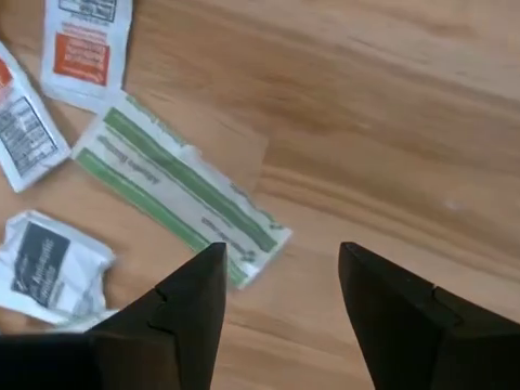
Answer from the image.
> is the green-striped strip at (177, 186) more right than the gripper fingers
No.
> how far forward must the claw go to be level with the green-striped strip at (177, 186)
About 1.5 in.
